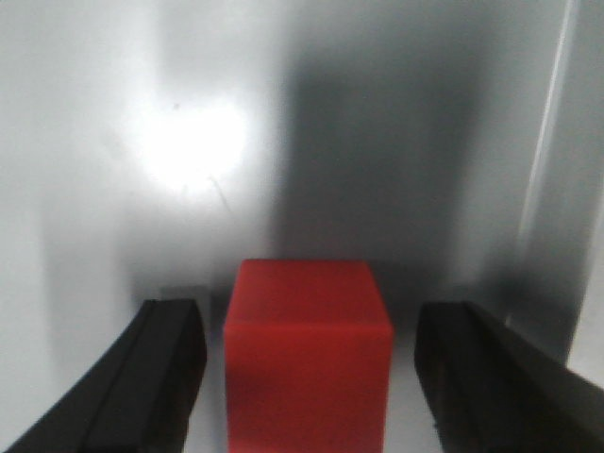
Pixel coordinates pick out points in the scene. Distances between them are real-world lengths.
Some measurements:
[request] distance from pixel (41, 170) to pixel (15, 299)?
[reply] 4.2 centimetres
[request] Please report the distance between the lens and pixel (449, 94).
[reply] 11.7 centimetres
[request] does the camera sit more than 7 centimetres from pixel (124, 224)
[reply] Yep
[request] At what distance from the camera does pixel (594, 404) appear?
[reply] 7.4 centimetres
